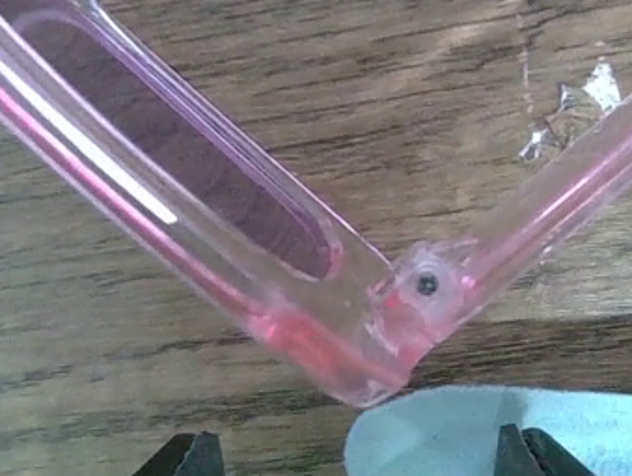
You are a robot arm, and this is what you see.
Q1. Could you estimate how far the point at (142, 19) is from the camera? Use millimetres.
A1. 98 mm from the camera.

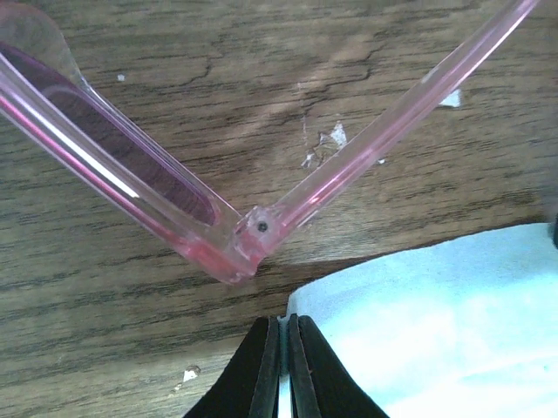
Q2. Could you estimate how far the point at (63, 278) is from the camera? Use millimetres.
A2. 94 mm from the camera.

